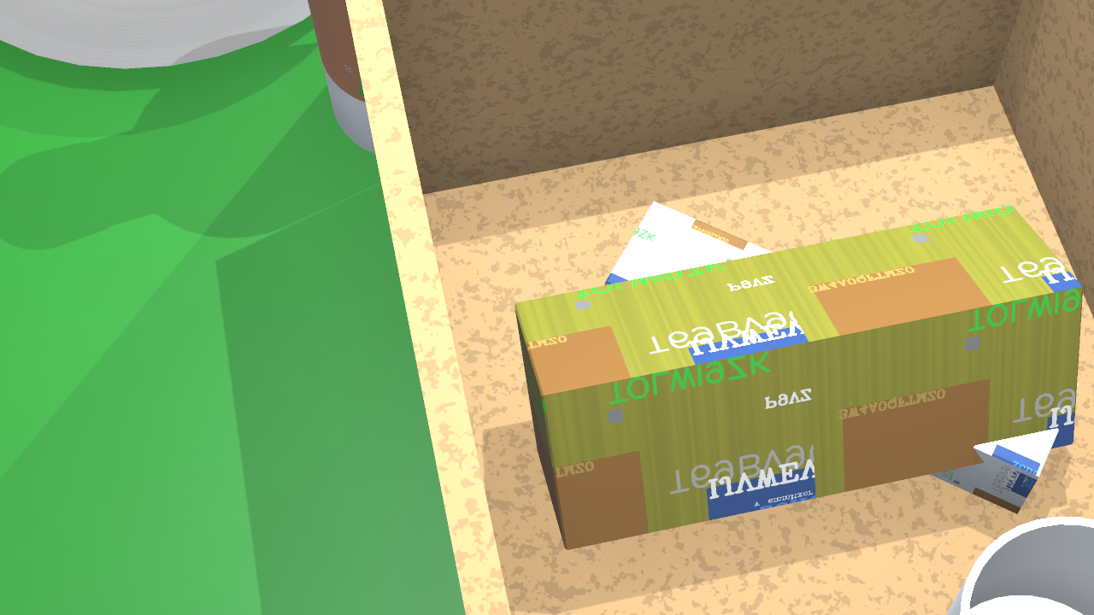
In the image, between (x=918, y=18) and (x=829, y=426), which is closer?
(x=829, y=426)

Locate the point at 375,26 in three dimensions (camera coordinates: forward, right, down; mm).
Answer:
(587, -61, -99)

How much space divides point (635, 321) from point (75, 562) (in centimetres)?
24.9

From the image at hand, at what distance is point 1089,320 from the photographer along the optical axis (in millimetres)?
711

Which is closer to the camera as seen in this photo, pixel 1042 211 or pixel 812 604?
pixel 812 604

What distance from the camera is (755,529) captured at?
668 mm

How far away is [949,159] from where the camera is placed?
0.754 m

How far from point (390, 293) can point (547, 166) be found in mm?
93

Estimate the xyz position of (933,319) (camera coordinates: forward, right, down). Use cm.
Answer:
(60.6, 14.1, 0.5)

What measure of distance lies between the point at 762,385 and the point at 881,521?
10.0 centimetres

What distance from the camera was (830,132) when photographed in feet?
2.502

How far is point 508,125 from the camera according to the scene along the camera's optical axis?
72.0 centimetres

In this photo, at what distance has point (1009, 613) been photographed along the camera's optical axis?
64.4cm

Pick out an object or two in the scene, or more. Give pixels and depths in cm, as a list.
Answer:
- box (797, 372): 60.8 cm

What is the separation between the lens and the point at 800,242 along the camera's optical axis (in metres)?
0.734

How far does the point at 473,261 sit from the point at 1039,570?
27.1 cm

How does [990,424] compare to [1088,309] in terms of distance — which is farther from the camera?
[1088,309]

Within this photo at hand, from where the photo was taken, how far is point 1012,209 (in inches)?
26.03
